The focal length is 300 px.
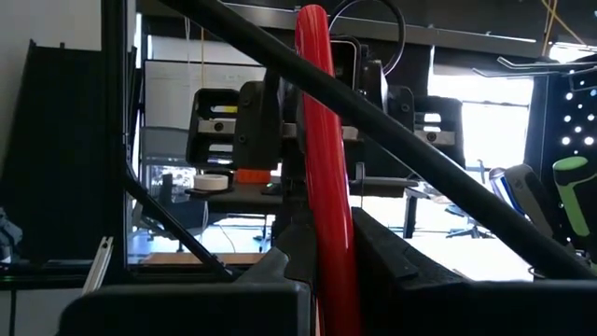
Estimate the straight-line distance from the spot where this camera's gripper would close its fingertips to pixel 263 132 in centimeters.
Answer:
9.2

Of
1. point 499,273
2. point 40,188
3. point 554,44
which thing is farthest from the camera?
point 554,44

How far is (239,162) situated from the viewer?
7.36 inches

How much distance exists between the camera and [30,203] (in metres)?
2.32

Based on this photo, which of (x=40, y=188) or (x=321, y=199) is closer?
(x=321, y=199)

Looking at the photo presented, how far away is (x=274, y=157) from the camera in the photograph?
0.18 metres

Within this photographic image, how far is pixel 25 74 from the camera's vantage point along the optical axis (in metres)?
2.38

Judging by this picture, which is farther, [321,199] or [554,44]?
[554,44]

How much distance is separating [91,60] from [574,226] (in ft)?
10.07

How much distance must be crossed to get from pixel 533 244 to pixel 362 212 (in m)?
0.04

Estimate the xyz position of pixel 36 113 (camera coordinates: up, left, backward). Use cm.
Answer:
(43.5, 210.5, -235.9)

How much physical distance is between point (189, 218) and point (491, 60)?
3623 mm

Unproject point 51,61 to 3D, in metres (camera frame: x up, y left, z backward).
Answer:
(0.861, 2.023, -2.401)

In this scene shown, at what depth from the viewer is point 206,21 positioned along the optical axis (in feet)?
0.26

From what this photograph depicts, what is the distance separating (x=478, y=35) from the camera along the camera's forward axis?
336.7 centimetres

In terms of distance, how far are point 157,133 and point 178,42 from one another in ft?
3.47

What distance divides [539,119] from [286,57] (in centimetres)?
42.1

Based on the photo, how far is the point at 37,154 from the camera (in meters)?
2.34

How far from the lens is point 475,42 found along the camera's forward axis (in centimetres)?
337.2

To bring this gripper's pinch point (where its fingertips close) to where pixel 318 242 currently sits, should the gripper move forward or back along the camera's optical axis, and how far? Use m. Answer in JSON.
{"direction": "back", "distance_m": 0.023}

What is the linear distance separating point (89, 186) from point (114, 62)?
2243 mm

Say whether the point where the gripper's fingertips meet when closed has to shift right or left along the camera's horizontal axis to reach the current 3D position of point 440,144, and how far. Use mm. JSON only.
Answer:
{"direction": "right", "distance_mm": 81}

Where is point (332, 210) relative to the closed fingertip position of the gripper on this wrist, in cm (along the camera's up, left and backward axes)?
(0.6, 0.2, 2.1)

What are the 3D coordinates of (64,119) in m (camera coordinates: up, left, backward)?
(0.393, 1.895, -2.371)

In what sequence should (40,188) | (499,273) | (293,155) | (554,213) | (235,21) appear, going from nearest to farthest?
(235,21) → (293,155) → (554,213) → (499,273) → (40,188)

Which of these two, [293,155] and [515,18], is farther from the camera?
[515,18]

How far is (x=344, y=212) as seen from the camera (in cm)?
8.8
